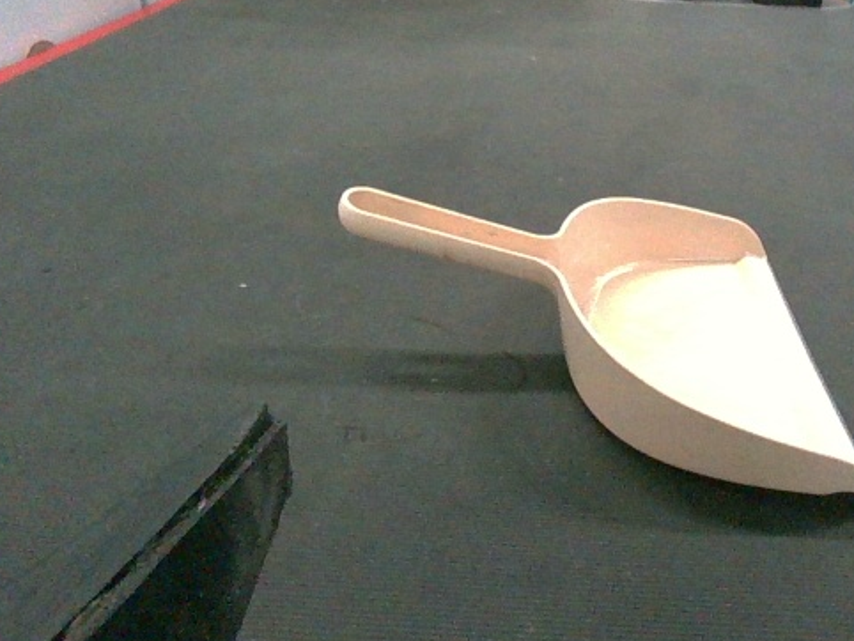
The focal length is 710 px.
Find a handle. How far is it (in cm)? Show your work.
Position in the image: (376, 215)
Endpoints: (338, 204), (552, 263)
Apparent size = √((552 − 338)² + (263 − 204)²) = 222 px
Actual size ≈ 12.3 cm
Distance from the camera = focal length × actual size ÷ apparent size = 710 × 12.3 ÷ 222 = 39.3 cm
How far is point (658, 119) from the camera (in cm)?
80.7
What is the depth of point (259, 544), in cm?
9.4
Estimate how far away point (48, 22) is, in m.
0.98
